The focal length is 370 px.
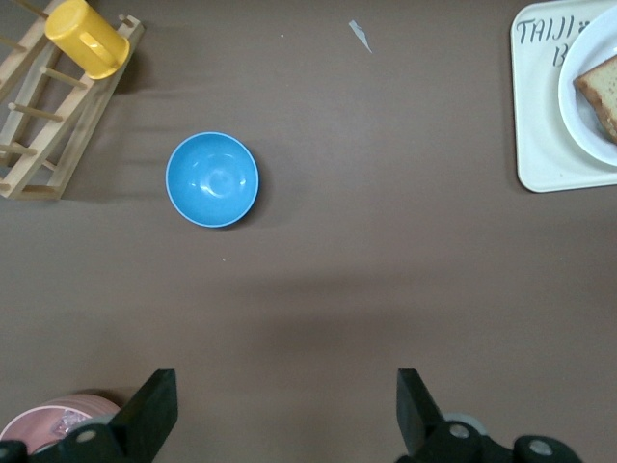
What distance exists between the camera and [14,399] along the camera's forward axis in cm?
63.8

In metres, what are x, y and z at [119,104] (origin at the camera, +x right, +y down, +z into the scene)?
(-0.300, -0.204, 0.577)

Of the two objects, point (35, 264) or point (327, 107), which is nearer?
point (327, 107)

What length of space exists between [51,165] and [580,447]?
0.94 meters

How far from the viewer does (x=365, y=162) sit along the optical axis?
0.57 metres

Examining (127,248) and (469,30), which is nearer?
(469,30)

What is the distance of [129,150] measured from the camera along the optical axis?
58.3cm

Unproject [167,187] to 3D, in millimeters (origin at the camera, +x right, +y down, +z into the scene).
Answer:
(-209, -70, 539)

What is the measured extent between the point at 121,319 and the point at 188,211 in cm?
22.4

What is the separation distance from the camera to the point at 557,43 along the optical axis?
0.54 meters

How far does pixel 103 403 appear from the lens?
0.59 metres

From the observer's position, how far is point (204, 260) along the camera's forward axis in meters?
0.60

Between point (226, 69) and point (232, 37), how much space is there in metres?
0.05

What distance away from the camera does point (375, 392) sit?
60.4cm

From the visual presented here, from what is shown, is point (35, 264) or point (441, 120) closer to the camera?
point (441, 120)

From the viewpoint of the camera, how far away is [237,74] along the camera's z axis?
22.15 inches

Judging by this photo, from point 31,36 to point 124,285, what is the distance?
14.85 inches
